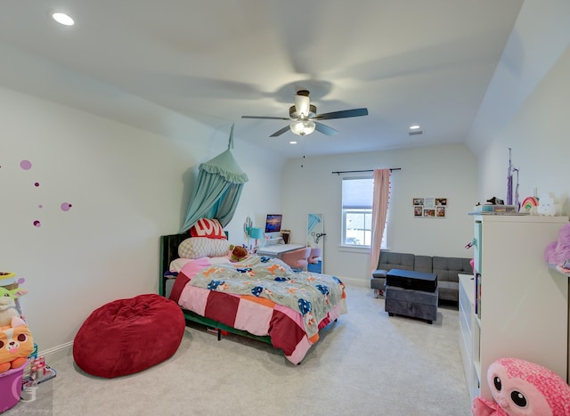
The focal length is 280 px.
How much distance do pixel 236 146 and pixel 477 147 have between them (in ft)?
12.8

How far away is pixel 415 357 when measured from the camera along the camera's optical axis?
9.54 feet

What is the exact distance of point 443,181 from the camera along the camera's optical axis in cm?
507

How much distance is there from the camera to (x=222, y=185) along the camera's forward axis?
4246 millimetres

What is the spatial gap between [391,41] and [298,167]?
4.44m

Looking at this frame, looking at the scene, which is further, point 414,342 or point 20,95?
point 414,342

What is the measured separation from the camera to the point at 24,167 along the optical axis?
2.56 metres

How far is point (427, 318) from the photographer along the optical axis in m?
3.77

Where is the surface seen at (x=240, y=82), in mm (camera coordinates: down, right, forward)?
(-1245, -446, 2768)

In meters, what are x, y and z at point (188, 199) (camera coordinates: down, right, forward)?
(-0.14, -1.47, 4.25)

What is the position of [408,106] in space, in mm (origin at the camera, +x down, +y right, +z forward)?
(-1198, 1456, 3293)

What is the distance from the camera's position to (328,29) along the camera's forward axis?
195cm

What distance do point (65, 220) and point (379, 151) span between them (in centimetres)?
512

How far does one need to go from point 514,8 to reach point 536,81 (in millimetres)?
687

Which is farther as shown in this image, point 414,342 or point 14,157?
point 414,342

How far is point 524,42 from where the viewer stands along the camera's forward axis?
189 centimetres

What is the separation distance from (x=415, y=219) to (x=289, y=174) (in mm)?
2868

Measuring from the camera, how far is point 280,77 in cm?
265

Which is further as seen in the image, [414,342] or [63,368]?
[414,342]

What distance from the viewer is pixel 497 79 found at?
2.53m

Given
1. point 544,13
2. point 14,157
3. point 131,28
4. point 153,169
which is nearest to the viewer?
point 544,13

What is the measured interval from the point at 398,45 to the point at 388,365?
2859 mm

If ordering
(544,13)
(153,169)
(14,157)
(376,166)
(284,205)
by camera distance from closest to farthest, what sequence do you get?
1. (544,13)
2. (14,157)
3. (153,169)
4. (376,166)
5. (284,205)
